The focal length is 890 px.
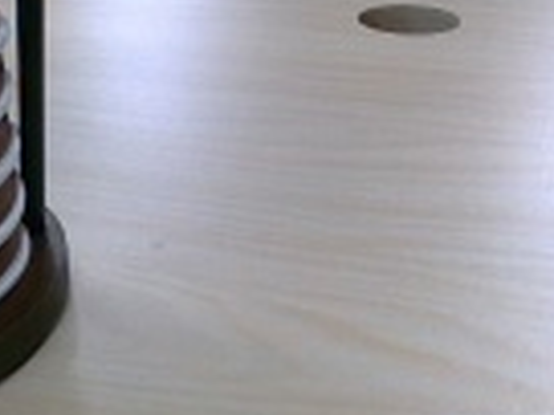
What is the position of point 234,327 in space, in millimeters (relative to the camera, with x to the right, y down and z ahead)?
(-11, 30, 223)

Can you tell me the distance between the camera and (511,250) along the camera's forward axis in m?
0.259

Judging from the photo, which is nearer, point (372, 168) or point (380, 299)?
point (380, 299)

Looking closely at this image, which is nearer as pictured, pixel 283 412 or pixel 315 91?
pixel 283 412

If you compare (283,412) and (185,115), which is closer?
(283,412)

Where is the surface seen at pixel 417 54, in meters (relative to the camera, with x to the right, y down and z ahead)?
(0.061, -0.068, 0.402)

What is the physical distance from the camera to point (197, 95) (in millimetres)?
359

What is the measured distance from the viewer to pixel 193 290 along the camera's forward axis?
237 millimetres

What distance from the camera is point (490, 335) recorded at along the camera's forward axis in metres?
0.223

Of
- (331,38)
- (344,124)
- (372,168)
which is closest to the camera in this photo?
(372,168)

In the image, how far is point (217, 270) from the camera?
246 millimetres

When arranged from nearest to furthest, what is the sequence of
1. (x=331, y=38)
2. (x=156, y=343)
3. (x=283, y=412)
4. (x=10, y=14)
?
1. (x=283, y=412)
2. (x=156, y=343)
3. (x=331, y=38)
4. (x=10, y=14)

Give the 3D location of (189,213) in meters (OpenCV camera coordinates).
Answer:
(-0.028, 0.002, 0.274)

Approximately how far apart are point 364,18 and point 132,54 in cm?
12.3

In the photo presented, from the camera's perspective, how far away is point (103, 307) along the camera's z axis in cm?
23.0

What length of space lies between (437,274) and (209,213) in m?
0.072

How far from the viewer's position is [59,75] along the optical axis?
1.232ft

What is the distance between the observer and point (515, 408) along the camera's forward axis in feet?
0.656

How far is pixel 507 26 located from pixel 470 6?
3.7 centimetres

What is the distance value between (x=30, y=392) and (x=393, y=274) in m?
0.103

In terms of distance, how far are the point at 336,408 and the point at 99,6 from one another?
1.077ft

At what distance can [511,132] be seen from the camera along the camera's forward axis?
13.01 inches

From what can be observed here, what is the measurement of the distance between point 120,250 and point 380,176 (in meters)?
0.094
